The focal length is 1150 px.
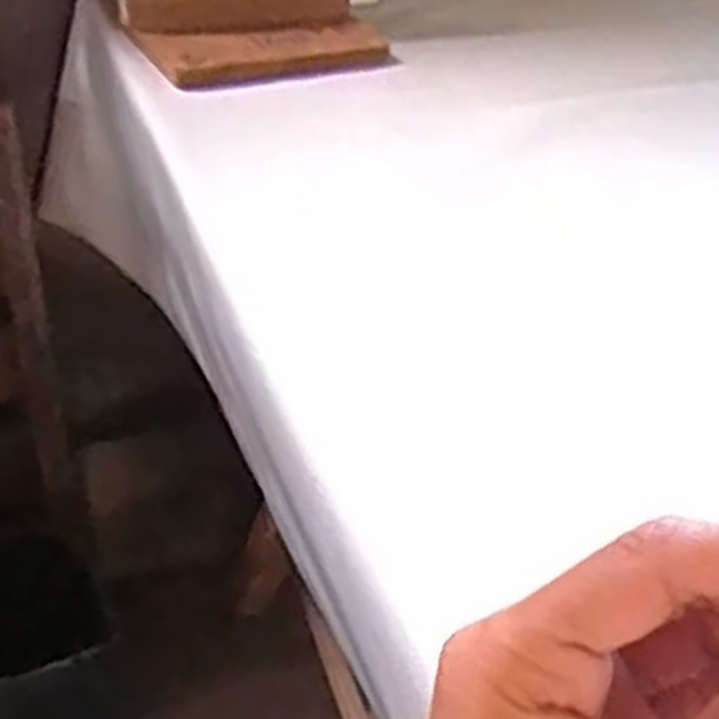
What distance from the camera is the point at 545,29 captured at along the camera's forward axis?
1.144 m

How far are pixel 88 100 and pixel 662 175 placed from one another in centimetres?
55.4

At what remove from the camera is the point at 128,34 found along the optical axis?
3.476 ft

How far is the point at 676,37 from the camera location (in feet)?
3.747

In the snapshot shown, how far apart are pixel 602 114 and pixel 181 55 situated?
1.238 ft

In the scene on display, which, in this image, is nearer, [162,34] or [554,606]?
[554,606]

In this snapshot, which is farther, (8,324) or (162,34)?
(8,324)

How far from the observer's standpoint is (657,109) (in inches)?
42.03

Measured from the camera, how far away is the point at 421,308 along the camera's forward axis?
35.61 inches

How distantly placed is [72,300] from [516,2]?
588mm

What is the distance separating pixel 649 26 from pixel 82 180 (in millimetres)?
585

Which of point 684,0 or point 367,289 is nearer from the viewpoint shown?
point 367,289

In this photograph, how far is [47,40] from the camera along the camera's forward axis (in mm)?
1181

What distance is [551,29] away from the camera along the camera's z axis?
3.746 ft

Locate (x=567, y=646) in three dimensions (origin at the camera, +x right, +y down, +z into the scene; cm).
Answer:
(3.6, 5.0, 19.8)

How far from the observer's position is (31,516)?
4.391ft

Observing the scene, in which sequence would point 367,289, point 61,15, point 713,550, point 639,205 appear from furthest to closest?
point 61,15, point 639,205, point 367,289, point 713,550

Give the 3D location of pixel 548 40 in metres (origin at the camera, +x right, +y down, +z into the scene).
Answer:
(0.184, -0.309, 1.128)

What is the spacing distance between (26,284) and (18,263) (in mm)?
24

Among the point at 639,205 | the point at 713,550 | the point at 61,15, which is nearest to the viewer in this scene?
the point at 713,550

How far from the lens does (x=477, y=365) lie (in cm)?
90.9

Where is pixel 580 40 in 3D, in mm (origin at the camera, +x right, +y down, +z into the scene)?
(215, -309, 1125)

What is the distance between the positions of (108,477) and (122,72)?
60.3 centimetres
